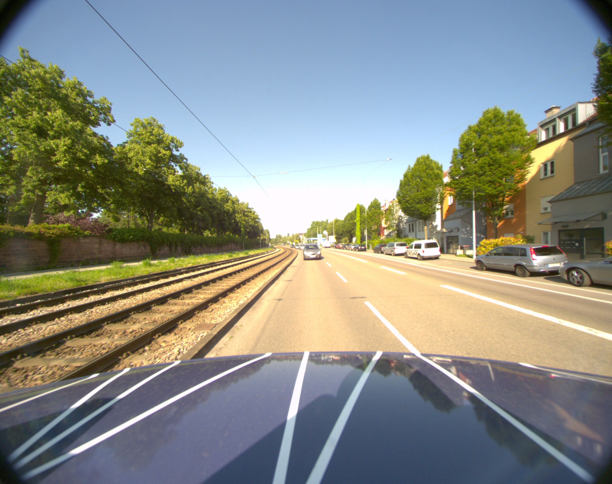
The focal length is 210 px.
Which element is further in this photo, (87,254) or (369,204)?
(369,204)

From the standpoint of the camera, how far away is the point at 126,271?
10.5m

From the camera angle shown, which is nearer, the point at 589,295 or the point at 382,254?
the point at 589,295

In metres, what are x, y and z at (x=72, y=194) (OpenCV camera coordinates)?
(-16.35, -3.49, 14.96)

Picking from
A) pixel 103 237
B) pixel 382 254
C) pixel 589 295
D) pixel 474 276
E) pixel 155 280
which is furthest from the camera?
pixel 382 254

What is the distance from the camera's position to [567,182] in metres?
15.2

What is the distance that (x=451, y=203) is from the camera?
28.0 meters

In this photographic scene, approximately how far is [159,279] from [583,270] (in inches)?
684

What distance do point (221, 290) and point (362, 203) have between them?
54.3 m

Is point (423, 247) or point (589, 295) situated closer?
point (589, 295)

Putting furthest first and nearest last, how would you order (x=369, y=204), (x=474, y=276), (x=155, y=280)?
(x=369, y=204)
(x=474, y=276)
(x=155, y=280)

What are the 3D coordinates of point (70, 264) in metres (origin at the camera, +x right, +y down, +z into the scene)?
(-15.24, 1.32, 13.85)

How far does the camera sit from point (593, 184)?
12736 millimetres

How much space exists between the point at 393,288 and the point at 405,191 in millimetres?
23605

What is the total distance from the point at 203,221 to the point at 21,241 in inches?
1019

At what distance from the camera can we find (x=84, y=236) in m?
14.6

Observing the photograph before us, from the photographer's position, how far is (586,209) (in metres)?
12.2

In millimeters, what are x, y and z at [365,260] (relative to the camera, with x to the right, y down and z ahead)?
(5321, 1426, 19618)

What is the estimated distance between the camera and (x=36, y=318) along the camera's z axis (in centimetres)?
540

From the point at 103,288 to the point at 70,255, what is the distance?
9.24 meters

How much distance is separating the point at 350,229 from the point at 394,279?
49252 mm

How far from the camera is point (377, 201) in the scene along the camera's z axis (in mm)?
46557

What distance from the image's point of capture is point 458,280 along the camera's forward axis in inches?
371
